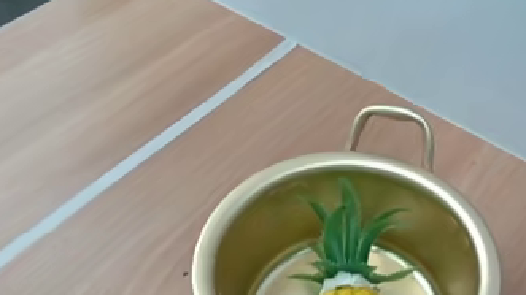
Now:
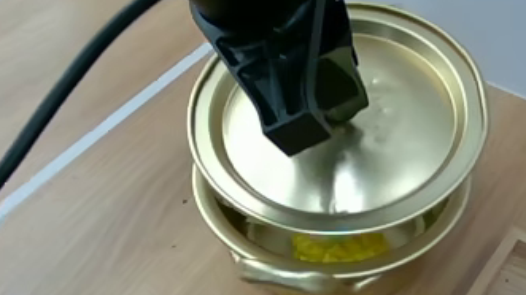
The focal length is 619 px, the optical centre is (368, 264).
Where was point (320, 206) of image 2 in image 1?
moved
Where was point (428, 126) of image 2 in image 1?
moved
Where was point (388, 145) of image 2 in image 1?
moved
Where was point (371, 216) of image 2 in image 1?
moved
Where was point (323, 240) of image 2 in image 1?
moved
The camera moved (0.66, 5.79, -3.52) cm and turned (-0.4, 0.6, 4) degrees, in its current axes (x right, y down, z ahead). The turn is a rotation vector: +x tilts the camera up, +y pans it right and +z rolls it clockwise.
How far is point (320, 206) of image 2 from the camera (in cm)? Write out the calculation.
Same point in image 1: it moved, so can't triangulate
Estimated depth ~ 31.3 cm
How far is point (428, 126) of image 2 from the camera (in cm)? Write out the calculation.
Same point in image 1: it moved, so can't triangulate
Estimated depth ~ 34.0 cm
